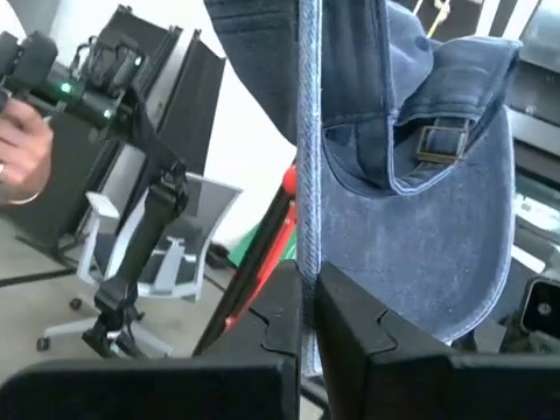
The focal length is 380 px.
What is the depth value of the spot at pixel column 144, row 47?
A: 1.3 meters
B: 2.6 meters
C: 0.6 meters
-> B
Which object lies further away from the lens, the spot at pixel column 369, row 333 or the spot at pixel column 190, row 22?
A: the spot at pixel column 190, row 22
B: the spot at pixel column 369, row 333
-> A
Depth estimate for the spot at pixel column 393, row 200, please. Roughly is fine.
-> 0.2 meters
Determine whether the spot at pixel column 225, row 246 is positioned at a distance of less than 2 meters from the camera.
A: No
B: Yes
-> A
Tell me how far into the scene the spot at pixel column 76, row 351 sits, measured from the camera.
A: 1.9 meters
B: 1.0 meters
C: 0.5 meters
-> A
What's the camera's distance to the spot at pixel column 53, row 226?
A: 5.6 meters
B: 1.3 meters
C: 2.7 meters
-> C
